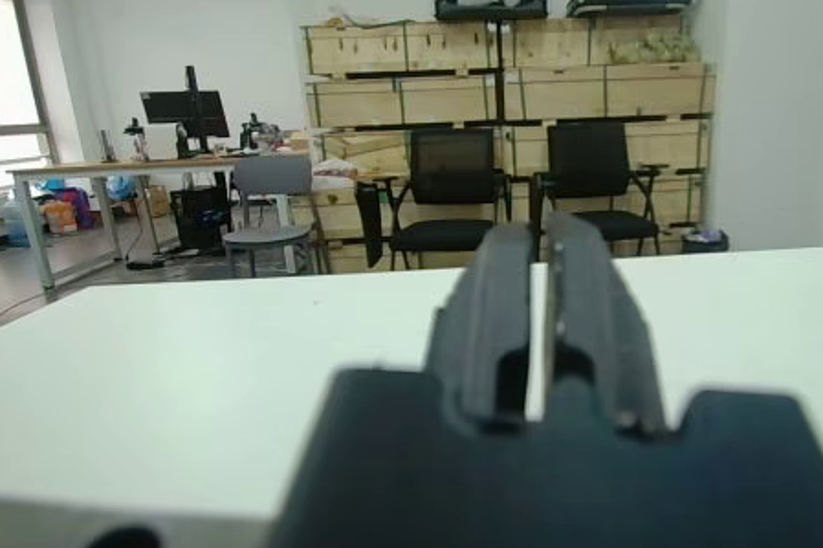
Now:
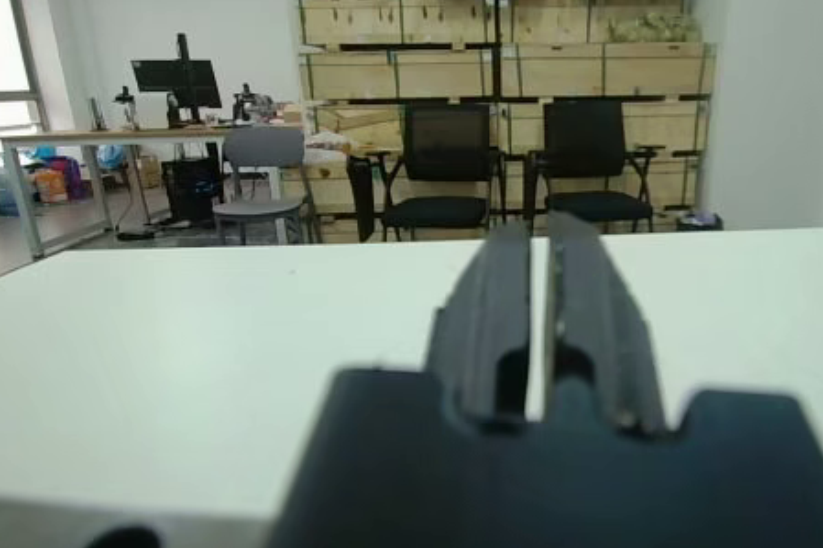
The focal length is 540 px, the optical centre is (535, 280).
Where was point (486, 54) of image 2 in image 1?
[489, 78]
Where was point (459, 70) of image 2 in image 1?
[463, 95]
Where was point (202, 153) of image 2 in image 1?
[210, 182]
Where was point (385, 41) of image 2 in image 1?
[390, 68]
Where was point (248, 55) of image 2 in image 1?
[255, 86]
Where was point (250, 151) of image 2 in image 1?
[257, 179]
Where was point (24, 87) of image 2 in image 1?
[34, 120]
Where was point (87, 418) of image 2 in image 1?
[123, 454]
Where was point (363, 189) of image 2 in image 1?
[371, 214]
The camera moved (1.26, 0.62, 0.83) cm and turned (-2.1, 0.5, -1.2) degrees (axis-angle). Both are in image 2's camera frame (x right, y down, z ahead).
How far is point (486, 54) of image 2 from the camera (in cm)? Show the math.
Same point in image 1: (489, 78)
Lens distortion: small
With the camera's turn undone = (489, 78) rotated by (2.1, -0.5, 1.2) degrees = (488, 54)
Disparity in x = 488 - 486 = 2 px, too small to triangulate
Estimated depth: about 307.2 cm
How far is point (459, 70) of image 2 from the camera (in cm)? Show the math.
Same point in image 1: (463, 95)
Lens distortion: small
With the camera's turn undone = (463, 95) rotated by (2.1, -0.5, 1.2) degrees = (461, 71)
Disparity in x = 461 - 459 = 2 px, too small to triangulate
Estimated depth: about 309.3 cm
